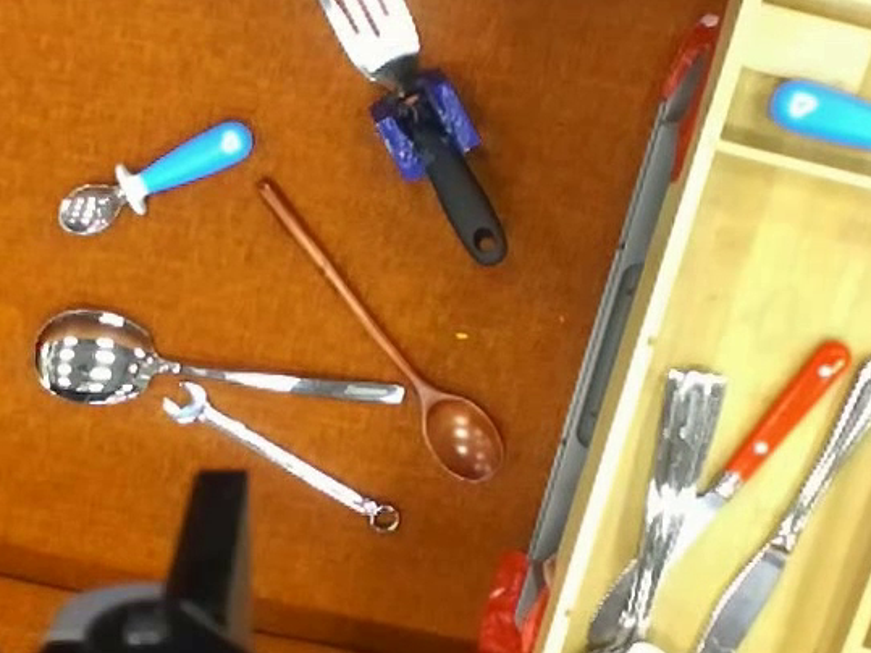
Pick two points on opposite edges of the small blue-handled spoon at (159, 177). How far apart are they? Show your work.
Physical size ≈ 13.3 cm
Opposite edges: (58, 220), (252, 139)
Size in the image = sqrt((252 - 58)^2 + (220 - 139)^2) = 210 px
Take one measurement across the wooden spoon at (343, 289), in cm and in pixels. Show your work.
Physical size ≈ 23.6 cm
Opposite edges: (258, 182), (492, 474)
Size in the image = sqrt((492 - 258)^2 + (474 - 182)^2) = 374 px
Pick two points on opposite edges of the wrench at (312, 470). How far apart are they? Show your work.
Physical size ≈ 15.8 cm
Opposite edges: (186, 402), (399, 518)
Size in the image = sqrt((399 - 186)^2 + (518 - 402)^2) = 243 px
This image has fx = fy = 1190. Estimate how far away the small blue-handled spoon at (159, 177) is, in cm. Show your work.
Distance = focal length * physical size / size in the image = 1190 * 13.3 / 210 = 75.4 cm
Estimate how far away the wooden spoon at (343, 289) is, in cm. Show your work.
Distance = focal length * physical size / size in the image = 1190 * 23.6 / 374 = 75.1 cm
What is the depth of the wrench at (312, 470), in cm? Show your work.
Distance = focal length * physical size / size in the image = 1190 * 15.8 / 243 = 77.4 cm
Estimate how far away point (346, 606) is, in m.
0.800
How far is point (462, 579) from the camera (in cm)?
79.0
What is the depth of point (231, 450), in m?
0.777
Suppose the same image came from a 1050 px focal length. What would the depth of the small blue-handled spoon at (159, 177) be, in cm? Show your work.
Distance = focal length * physical size / size in the image = 1050 * 13.3 / 210 = 66.5 cm
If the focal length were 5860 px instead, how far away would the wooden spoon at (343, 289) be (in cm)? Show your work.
Distance = focal length * physical size / size in the image = 5860 * 23.6 / 374 = 369.8 cm
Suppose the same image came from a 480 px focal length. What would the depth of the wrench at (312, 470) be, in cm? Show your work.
Distance = focal length * physical size / size in the image = 480 * 15.8 / 243 = 31.2 cm
